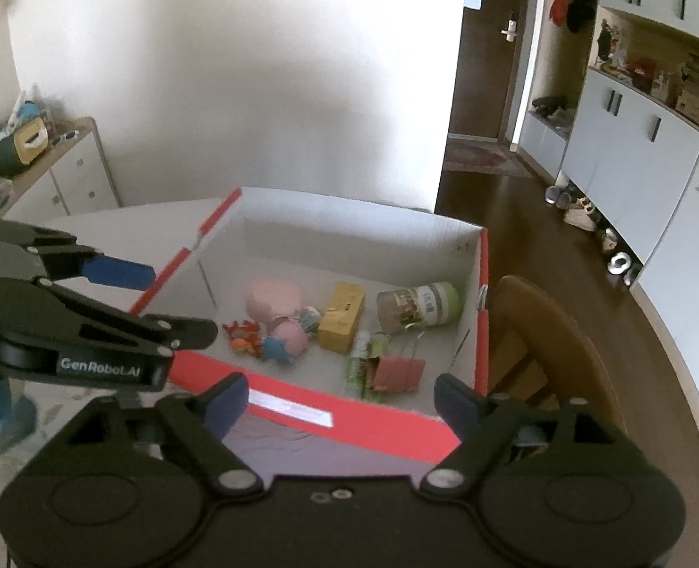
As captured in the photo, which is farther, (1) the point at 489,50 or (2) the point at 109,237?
(1) the point at 489,50

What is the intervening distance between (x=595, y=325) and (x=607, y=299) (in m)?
0.246

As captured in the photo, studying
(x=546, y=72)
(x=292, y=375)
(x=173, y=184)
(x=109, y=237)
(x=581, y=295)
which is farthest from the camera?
(x=546, y=72)

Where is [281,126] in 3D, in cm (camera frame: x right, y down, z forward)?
(-22.7, -53.6, 109.2)

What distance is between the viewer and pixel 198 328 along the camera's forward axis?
0.591 feet

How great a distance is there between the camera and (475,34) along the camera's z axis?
2.049m

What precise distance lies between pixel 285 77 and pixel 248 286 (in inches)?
34.18

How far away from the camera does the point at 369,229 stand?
0.377m

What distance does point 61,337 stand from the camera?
8.9cm

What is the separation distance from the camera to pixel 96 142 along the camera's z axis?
3.160ft

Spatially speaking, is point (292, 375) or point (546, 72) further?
point (546, 72)

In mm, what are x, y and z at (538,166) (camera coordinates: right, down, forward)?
(1457, -915, 2320)

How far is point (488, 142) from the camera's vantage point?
2672mm

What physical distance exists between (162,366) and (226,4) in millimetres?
1125

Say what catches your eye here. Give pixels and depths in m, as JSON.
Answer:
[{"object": "wooden chair", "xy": [553, 342], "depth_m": 0.367}, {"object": "red binder clip", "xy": [395, 373], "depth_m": 0.304}, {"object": "green tube", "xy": [357, 361], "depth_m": 0.328}, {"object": "white table", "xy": [115, 219], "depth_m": 0.527}, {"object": "green lid", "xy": [451, 300], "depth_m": 0.352}, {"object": "yellow block", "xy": [343, 317], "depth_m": 0.345}]

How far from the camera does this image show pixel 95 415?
0.067 m

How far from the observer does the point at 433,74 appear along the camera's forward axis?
0.982 metres

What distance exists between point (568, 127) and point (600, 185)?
578 mm
